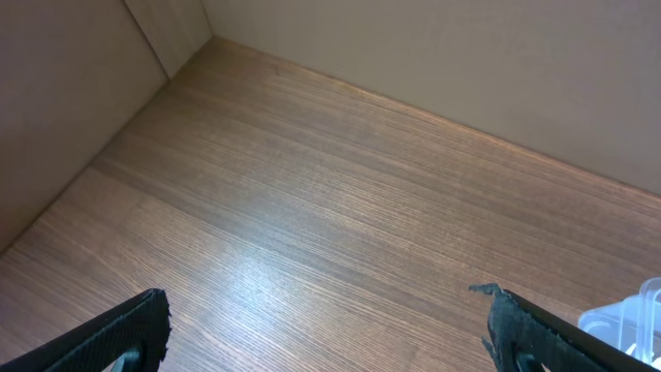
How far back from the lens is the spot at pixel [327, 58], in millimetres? 481 millimetres
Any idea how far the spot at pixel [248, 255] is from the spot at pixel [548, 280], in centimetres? 33.1 centimetres
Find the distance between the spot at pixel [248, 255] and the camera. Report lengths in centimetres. 38.6 centimetres
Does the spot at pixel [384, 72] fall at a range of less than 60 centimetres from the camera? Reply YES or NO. YES
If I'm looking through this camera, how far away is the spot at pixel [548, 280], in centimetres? 35.5 centimetres
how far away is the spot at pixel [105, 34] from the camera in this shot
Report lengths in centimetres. 40.9 centimetres
